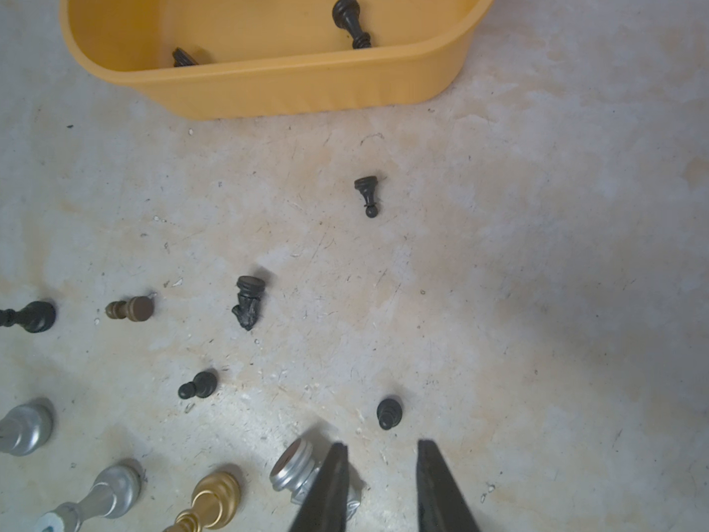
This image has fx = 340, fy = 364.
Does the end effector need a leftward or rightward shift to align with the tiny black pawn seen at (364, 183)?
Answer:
Left, no doubt.
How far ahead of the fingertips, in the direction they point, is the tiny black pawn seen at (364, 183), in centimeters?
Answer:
About 14.7 cm, forward only.
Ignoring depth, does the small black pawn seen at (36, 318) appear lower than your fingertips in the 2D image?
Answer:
No.
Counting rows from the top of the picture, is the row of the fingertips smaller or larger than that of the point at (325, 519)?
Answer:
The row number is smaller for the fingertips.
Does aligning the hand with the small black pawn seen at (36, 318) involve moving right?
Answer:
no
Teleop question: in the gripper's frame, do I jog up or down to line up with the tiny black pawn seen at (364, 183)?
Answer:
Shift up.
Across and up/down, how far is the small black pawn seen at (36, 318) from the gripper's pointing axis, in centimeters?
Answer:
It's 24.1 cm left and 5.3 cm down.
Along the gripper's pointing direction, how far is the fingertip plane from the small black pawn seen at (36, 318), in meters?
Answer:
Around 0.122 m forward.
